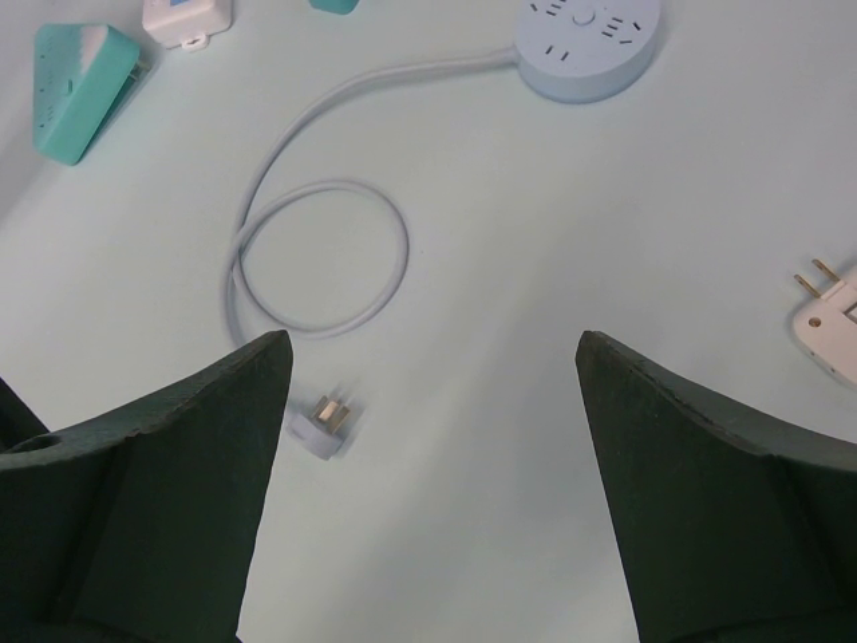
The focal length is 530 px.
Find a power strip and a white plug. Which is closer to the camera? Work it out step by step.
Power strip: pixel (581, 50), depth ≈ 38.1 cm
White plug: pixel (177, 23), depth ≈ 51.8 cm
Depths: 38.1 < 51.8
Closer to the camera: power strip
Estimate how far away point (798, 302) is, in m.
0.32
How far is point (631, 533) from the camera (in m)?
0.11
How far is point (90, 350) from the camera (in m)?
0.45
